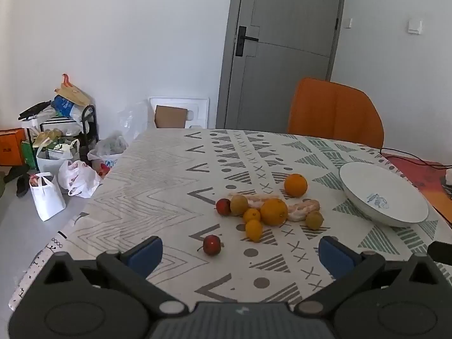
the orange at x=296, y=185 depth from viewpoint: 16 inches
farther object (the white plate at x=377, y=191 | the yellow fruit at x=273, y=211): The white plate
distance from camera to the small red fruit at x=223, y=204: 13 inches
